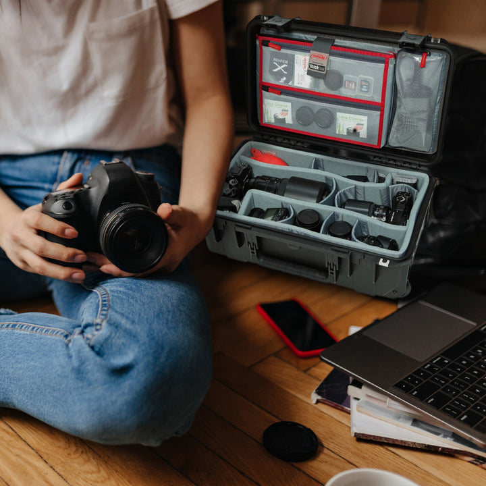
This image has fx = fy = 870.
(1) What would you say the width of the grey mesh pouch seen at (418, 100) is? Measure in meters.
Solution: Looks like 0.11 m.
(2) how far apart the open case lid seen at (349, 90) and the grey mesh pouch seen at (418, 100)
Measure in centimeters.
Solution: Straight line: 17 cm.
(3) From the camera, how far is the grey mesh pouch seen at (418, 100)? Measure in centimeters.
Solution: Somewhere near 204 cm.
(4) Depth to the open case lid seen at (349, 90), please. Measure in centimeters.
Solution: 210 cm from the camera.
